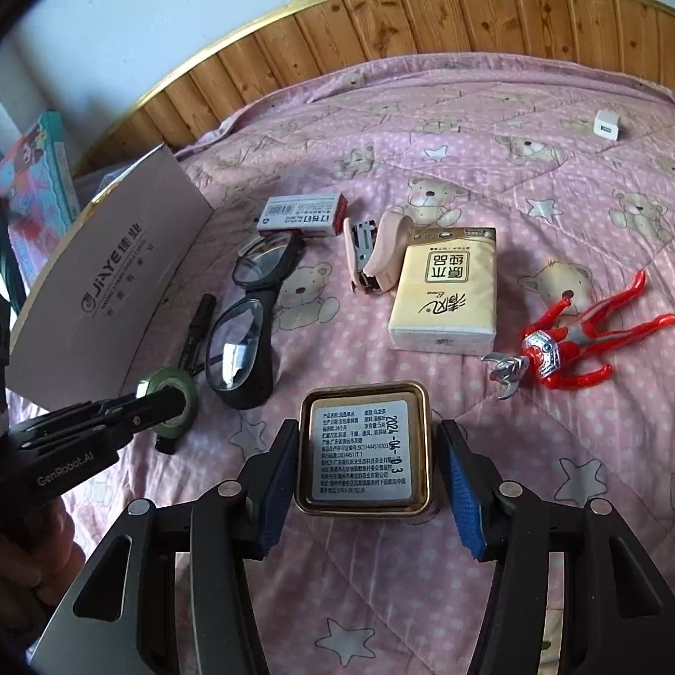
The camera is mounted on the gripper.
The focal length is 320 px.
Question: If the image were rotated 90 degrees counterclockwise, would the red figurine be above or below the yellow tissue pack?
Answer: above

Question: Scanning this image left to right, as in English, would you reach the red figurine before or after the centre?
Answer: after

Question: If we cropped this photo down to only its left half, would the yellow tissue pack still be in it?
Answer: no

